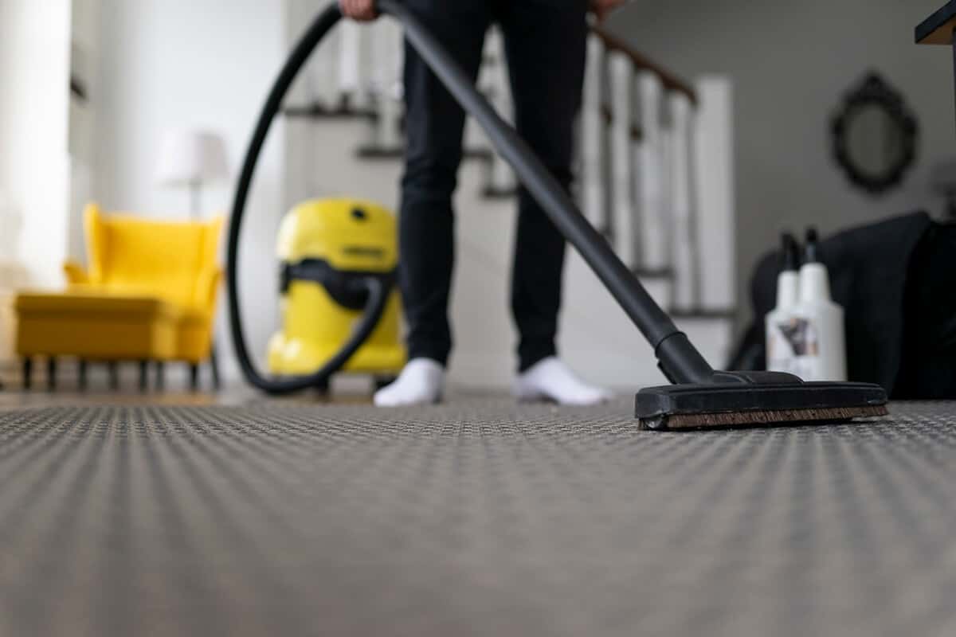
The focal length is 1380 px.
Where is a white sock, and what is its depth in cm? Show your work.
Position in the image: (556, 384)
Edges: (517, 377), (612, 396)
Apparent span = sqrt((612 - 517)**2 + (396 - 377)**2) = 97 px
Physical span ~ 19.0 cm
Depth = focal length * physical span / apparent span = 1380 * 19.0 / 97 = 270.3 cm
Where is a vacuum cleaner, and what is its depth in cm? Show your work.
Position in the image: (335, 290)
Edges: (326, 391), (339, 200)
Apparent span = sqrt((339 - 326)**2 + (391 - 200)**2) = 191 px
Physical span ~ 57.5 cm
Depth = focal length * physical span / apparent span = 1380 * 57.5 / 191 = 415.4 cm
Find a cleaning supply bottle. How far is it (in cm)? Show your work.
Position in the image: (818, 322)
Edges: (811, 228), (822, 379)
Apparent span = sqrt((822 - 811)**2 + (379 - 228)**2) = 151 px
Physical span ~ 28.6 cm
Depth = focal length * physical span / apparent span = 1380 * 28.6 / 151 = 261.4 cm
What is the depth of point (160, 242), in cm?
553.7
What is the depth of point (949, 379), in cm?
261.2
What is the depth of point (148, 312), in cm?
488.3
